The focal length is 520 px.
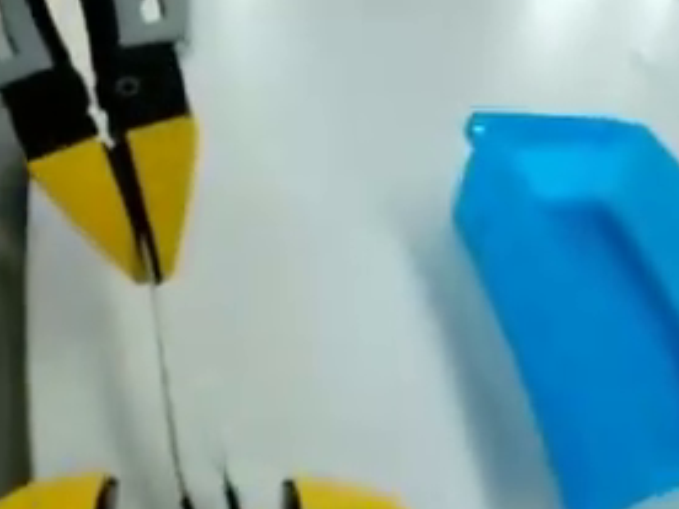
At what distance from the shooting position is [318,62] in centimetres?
35.4

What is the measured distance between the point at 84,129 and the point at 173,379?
9.5cm

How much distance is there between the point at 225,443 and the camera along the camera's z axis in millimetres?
165

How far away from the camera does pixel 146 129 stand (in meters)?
0.141

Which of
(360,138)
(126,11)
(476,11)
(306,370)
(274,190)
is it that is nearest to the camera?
(126,11)

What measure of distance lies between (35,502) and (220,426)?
93 mm

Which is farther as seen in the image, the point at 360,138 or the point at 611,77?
the point at 611,77

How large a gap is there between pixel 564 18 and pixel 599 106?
21.5cm

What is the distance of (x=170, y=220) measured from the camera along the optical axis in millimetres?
151

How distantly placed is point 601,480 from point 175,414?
5.82 inches

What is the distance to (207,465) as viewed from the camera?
0.520ft

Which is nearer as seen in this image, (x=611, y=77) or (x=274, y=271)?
(x=274, y=271)

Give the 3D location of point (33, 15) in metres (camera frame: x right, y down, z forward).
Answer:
(-0.081, -0.067, 0.115)

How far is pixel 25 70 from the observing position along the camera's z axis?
0.118 meters

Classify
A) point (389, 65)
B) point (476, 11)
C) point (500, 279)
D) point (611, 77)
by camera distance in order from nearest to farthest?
point (500, 279) < point (389, 65) < point (611, 77) < point (476, 11)

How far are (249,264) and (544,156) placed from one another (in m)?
0.156

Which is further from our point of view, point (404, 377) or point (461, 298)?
point (461, 298)

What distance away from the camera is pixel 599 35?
508 millimetres

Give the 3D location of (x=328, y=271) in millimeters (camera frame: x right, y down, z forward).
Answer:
(-5, 7, 223)

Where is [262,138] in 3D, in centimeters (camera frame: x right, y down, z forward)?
(-4.2, -6.4, 28.2)

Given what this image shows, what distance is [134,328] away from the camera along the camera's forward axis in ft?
0.617

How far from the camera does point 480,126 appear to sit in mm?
214

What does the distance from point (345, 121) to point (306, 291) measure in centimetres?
13.0
